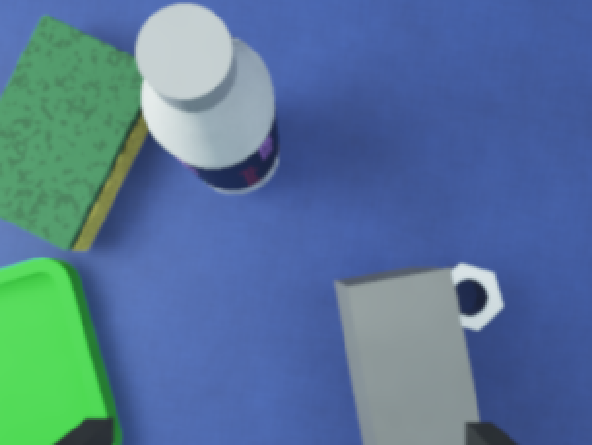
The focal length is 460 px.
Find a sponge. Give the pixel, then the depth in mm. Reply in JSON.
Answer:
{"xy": [59, 136], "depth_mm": 248}

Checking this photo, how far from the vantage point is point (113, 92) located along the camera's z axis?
0.251 metres

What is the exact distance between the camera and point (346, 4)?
282mm

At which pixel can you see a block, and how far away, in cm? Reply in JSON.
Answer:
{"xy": [416, 410], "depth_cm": 19.6}

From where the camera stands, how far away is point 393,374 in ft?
0.648

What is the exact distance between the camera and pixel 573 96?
0.279m

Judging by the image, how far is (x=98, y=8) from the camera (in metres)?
0.281

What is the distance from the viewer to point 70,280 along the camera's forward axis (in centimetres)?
25.5

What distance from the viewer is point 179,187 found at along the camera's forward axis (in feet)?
0.893

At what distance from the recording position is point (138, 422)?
0.853 feet

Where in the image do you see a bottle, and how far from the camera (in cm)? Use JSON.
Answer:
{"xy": [200, 88], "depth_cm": 14.6}

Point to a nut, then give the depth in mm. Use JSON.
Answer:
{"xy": [482, 296], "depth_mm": 260}
